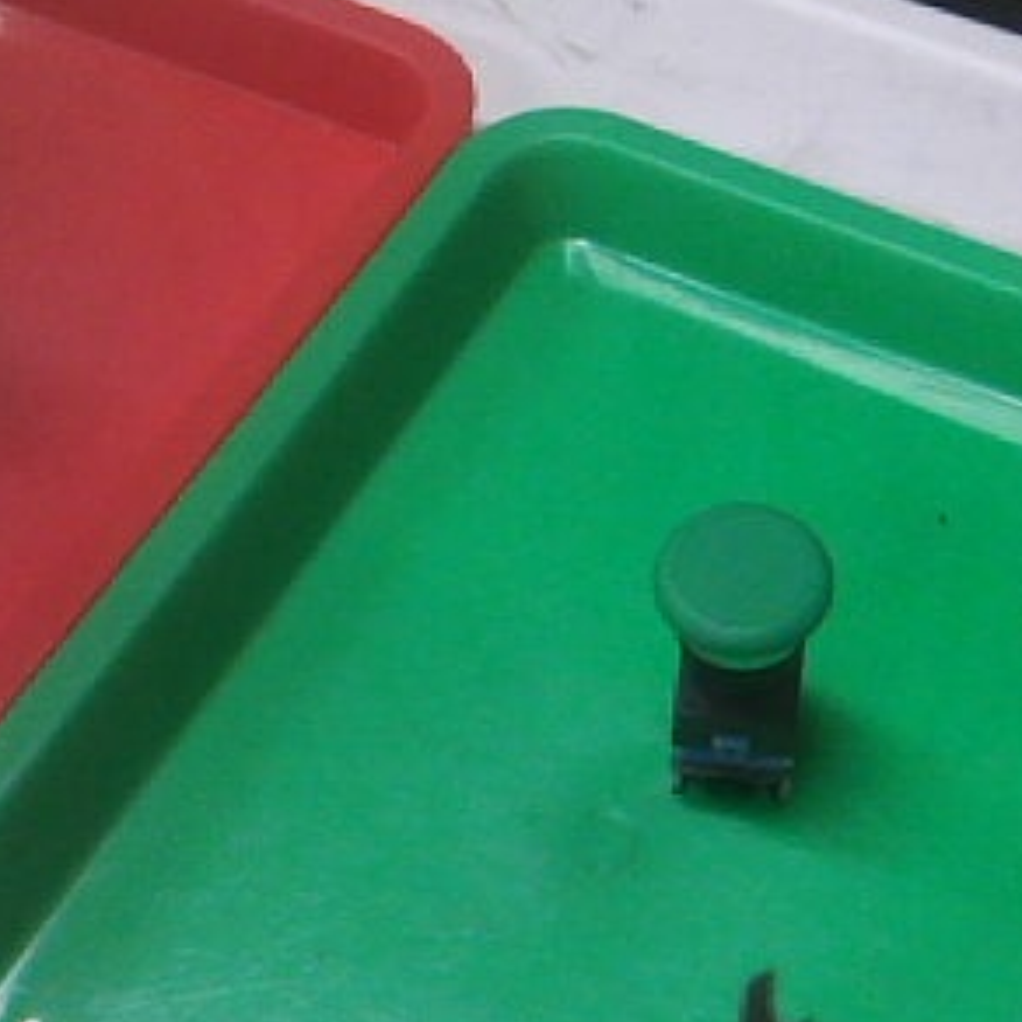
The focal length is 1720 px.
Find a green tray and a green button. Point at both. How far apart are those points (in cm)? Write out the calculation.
Green tray: pixel (257, 981), depth: about 39.1 cm
Green button: pixel (747, 575), depth: about 35.9 cm
Difference across the image: about 14.2 cm
Depth difference = 39.1 - 35.9 = 3.2 cm
Distance = sqrt(difference across the image^2 + depth difference^2) = sqrt(14.2^2 + 3.2^2) = 14.6 cm
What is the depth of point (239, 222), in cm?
50.6
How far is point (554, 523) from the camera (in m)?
0.457
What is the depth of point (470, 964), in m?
0.394
